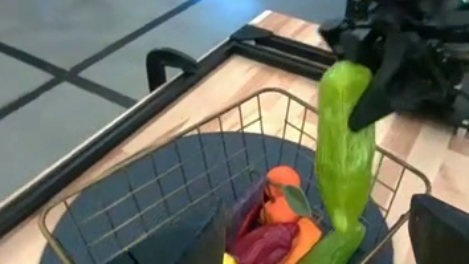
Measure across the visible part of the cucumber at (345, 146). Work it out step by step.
Actual size: about 13.2 cm
Edges: (341, 230), (350, 63)
Size in pixels = sqrt((350 - 341)^2 + (230 - 63)^2) = 167 px
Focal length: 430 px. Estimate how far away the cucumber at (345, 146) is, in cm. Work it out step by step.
Distance = focal length * actual size / size in pixels = 430 * 13.2 / 167 = 34.0 cm
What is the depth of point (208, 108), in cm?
67.6
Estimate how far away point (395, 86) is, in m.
0.329
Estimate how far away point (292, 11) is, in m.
2.854
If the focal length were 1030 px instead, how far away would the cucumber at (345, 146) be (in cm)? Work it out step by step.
Distance = focal length * actual size / size in pixels = 1030 * 13.2 / 167 = 81.4 cm
